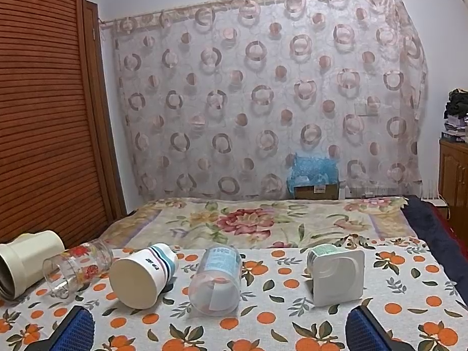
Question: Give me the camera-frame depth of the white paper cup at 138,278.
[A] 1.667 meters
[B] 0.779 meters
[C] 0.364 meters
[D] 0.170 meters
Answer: [C] 0.364 meters

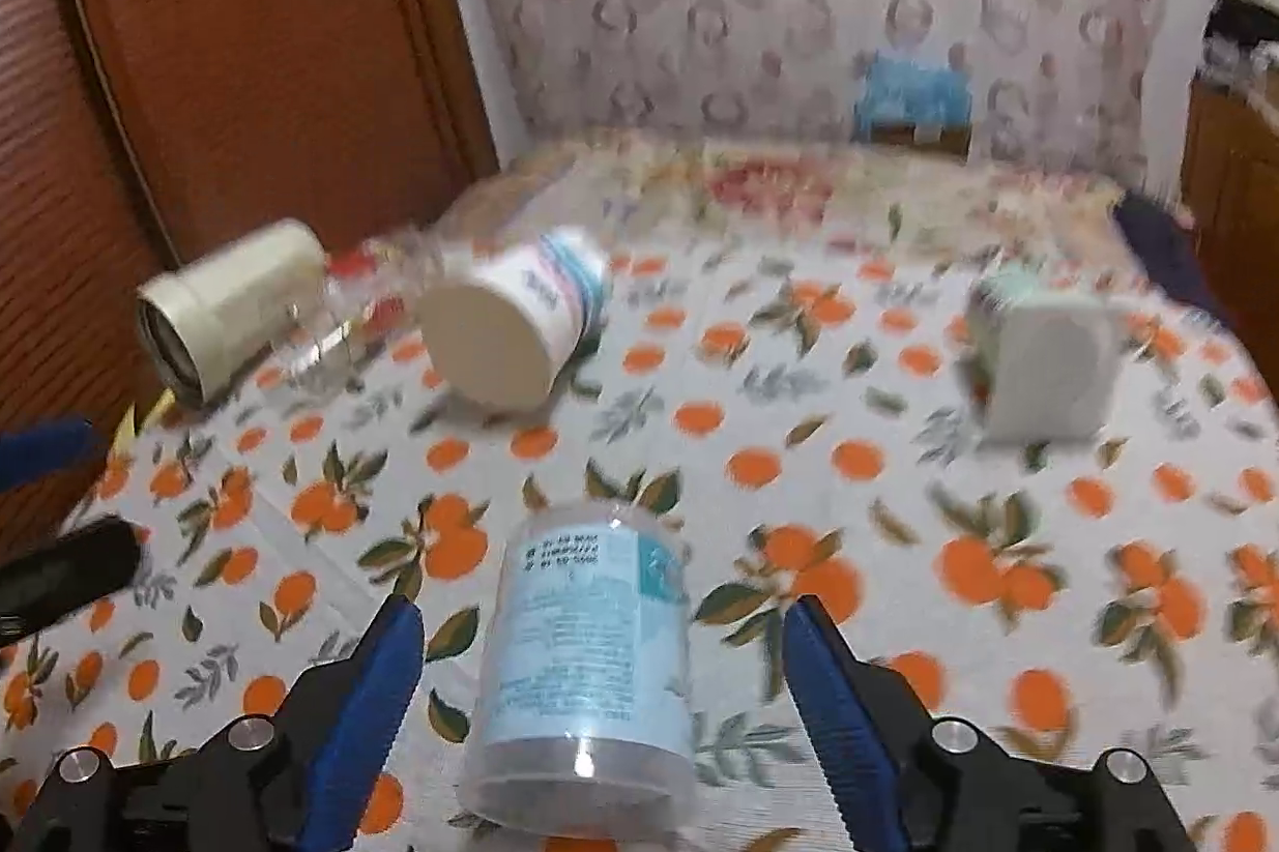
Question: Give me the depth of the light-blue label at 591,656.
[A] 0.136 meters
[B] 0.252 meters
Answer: [A] 0.136 meters

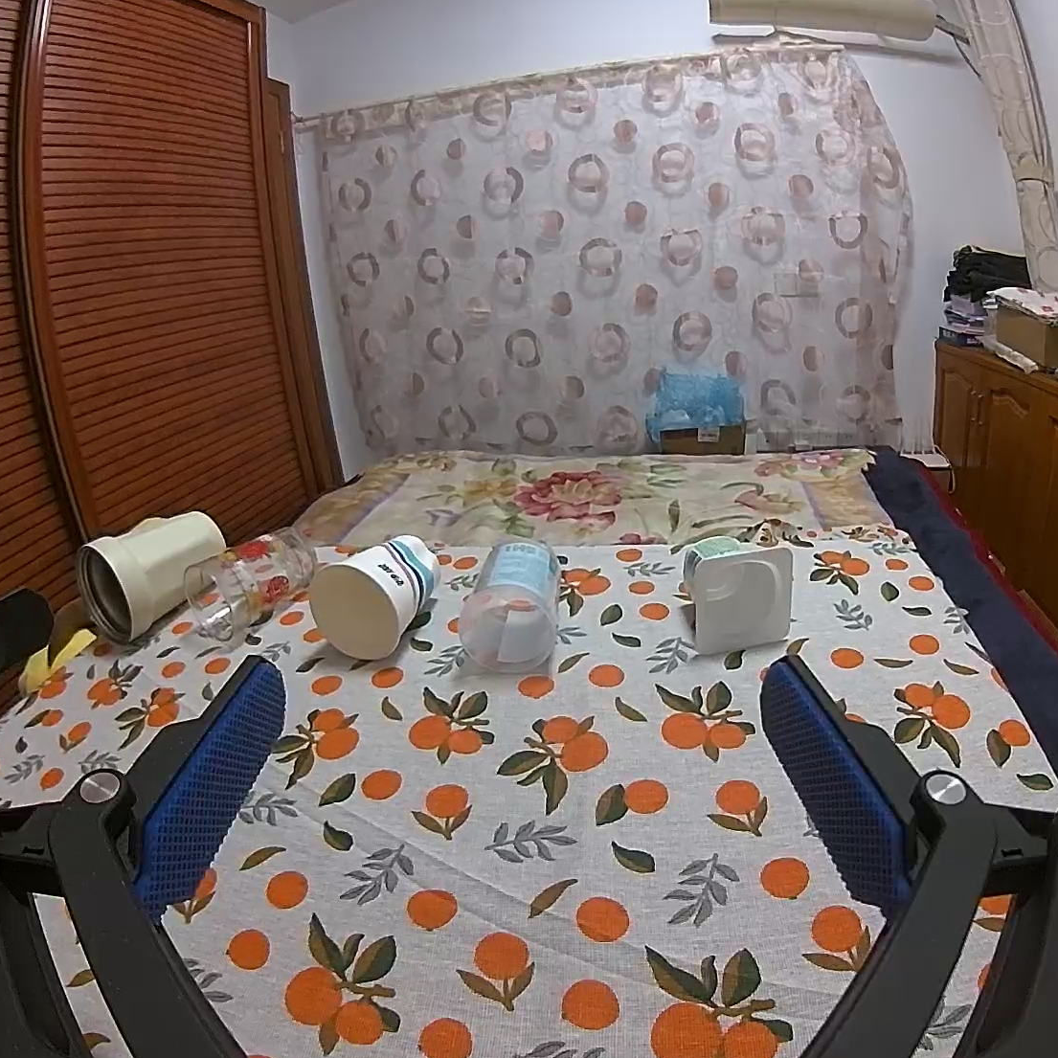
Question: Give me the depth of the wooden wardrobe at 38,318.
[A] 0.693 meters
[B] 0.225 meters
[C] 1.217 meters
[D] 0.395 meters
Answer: [A] 0.693 meters

